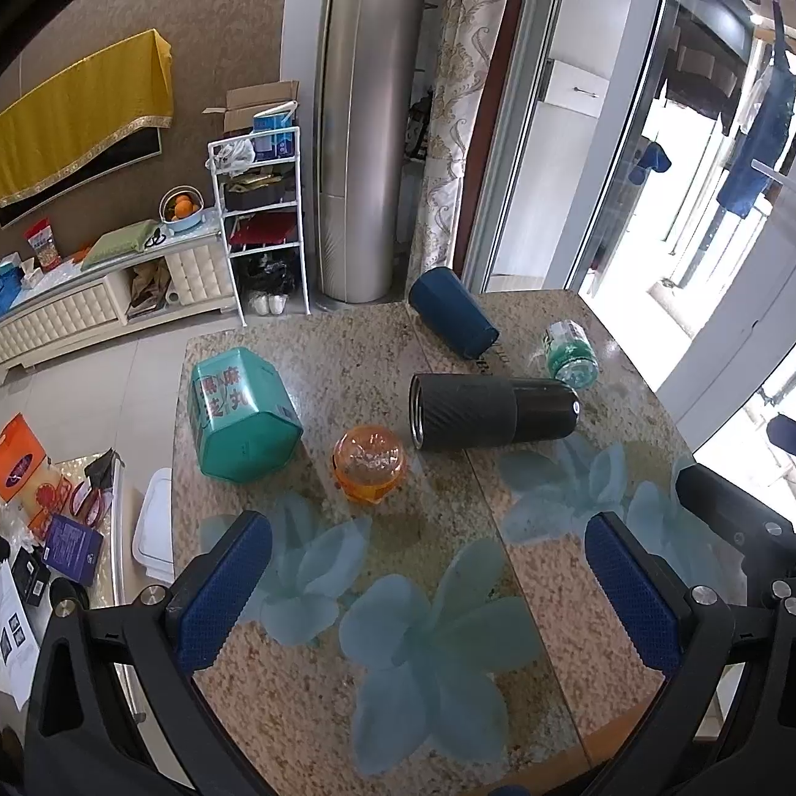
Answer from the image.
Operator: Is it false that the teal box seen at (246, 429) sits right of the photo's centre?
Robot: yes
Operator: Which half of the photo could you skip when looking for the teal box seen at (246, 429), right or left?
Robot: right
